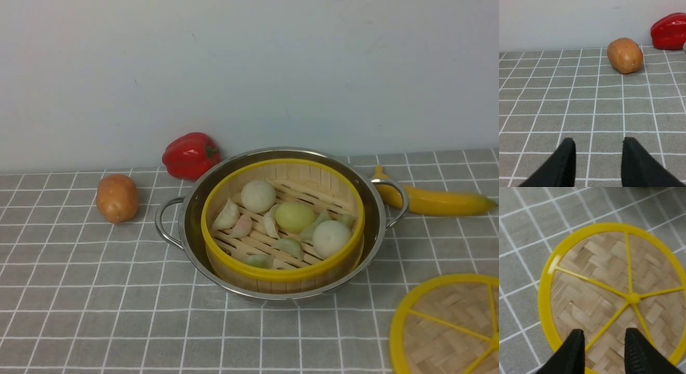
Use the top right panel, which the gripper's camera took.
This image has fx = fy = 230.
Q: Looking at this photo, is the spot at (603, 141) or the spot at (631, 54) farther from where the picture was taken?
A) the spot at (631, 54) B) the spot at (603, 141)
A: A
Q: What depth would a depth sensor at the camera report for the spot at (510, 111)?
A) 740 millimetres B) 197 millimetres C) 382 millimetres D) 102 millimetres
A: C
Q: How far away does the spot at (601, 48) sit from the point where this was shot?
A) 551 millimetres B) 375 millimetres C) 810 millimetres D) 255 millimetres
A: A
